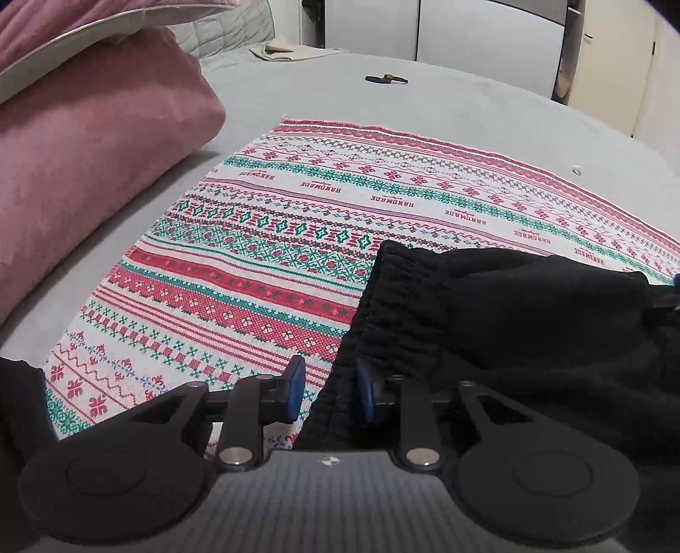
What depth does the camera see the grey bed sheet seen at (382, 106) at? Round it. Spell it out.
Forty-seven centimetres.
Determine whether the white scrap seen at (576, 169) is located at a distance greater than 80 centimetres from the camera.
No.
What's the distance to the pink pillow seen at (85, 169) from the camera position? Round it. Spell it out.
Twenty centimetres.
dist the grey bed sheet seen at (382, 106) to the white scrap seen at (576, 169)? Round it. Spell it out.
Thirty-four centimetres.
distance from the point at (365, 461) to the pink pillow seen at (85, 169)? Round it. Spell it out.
Twenty-nine centimetres.
